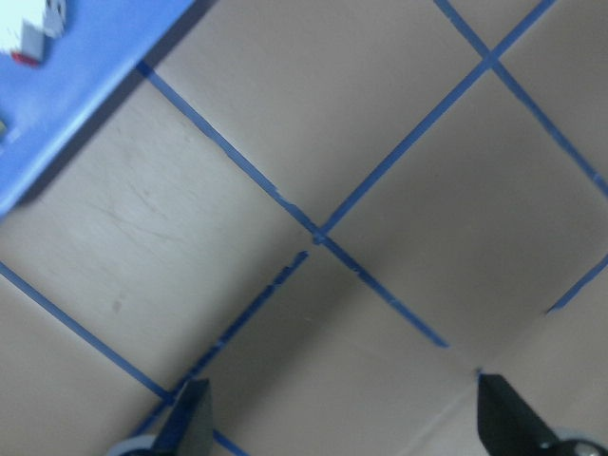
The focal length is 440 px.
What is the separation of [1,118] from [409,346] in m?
0.461

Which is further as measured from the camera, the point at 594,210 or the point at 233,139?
the point at 594,210

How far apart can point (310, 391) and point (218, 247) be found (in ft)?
0.609

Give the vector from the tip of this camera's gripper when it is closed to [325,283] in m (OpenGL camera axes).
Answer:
(0.006, 0.000, -0.296)

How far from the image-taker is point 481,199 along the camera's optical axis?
0.449 meters

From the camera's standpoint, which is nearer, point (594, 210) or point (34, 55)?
point (34, 55)

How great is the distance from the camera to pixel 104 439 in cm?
47.2

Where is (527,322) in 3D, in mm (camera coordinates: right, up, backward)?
(238, -103, -475)

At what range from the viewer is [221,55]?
1.356 ft

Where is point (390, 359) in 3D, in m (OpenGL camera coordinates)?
(0.089, -0.143, -0.474)

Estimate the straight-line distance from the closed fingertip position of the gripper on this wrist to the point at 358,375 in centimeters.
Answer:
33.4

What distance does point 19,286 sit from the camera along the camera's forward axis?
440 millimetres

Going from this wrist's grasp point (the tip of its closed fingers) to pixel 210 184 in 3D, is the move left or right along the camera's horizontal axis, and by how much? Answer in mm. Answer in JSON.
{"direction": "left", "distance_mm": 108}

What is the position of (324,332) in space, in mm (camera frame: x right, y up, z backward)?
(17, -111, -465)

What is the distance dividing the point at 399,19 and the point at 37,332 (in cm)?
47.6

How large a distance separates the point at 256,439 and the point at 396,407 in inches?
6.20

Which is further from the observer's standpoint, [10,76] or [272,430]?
[272,430]

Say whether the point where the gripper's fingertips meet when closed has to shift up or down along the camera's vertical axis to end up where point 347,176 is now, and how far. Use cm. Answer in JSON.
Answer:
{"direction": "up", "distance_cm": 10.9}

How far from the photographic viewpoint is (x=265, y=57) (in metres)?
0.416

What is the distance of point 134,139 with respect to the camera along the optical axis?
421mm

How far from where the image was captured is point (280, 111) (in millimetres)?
425

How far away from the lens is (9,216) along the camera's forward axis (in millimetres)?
426

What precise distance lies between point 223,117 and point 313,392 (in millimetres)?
303

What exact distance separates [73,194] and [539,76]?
47.0 cm

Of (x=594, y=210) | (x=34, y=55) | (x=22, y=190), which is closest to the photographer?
(x=34, y=55)

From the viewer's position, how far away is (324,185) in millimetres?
439

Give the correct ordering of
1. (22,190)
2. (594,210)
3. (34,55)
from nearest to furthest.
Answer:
(34,55), (22,190), (594,210)
